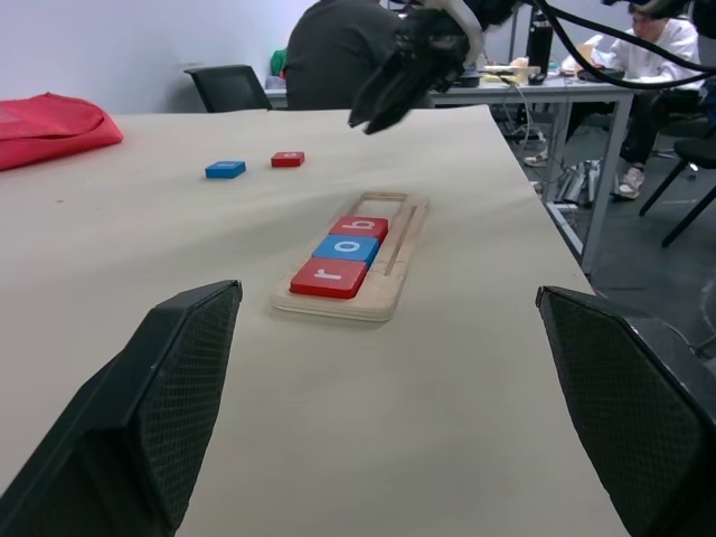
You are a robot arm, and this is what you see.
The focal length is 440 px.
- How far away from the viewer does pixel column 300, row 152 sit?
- 46.3 centimeters.
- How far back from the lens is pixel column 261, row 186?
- Looks like 38.9 centimeters.
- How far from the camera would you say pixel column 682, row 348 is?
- Its depth is about 6.5 centimeters.
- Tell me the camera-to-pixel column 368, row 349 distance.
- 17.9 centimeters from the camera.
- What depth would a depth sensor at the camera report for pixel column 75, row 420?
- The depth is 5.6 centimeters.
